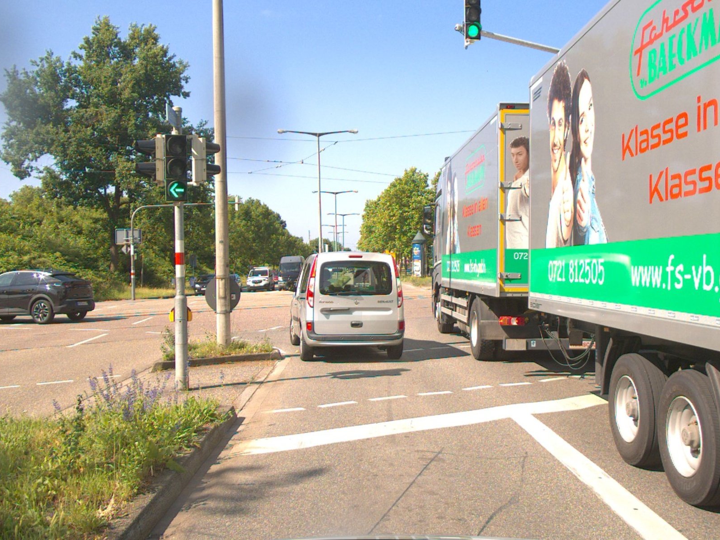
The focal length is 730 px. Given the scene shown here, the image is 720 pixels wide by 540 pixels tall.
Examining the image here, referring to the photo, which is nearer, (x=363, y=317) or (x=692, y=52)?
(x=692, y=52)

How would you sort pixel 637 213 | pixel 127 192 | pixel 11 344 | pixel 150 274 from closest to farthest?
pixel 637 213 → pixel 11 344 → pixel 127 192 → pixel 150 274

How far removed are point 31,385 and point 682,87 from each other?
30.8 ft

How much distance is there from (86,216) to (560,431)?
72475mm

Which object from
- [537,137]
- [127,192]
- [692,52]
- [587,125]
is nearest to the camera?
[692,52]

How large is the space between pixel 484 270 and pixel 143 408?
221 inches

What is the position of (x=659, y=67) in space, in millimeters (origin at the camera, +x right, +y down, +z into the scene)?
(2156, -1389, 5174)

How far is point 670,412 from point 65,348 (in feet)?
45.9

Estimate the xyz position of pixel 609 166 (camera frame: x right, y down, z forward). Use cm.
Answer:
(215, -85, 620)

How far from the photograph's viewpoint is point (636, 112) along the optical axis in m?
5.49

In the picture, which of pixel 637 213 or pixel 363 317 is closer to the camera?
pixel 637 213

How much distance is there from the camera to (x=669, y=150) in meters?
4.98

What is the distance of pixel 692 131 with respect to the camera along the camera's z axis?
453 centimetres

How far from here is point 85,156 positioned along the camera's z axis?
54999mm

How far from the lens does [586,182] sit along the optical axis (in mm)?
6718

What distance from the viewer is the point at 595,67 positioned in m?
6.49

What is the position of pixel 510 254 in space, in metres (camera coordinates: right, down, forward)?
(2.10, -0.20, 10.08)

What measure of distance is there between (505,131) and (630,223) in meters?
4.43

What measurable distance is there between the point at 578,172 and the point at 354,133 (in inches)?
1677

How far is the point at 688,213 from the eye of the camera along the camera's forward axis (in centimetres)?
482

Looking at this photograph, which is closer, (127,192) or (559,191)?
(559,191)

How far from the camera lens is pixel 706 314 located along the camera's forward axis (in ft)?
15.0

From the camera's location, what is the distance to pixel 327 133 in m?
48.4
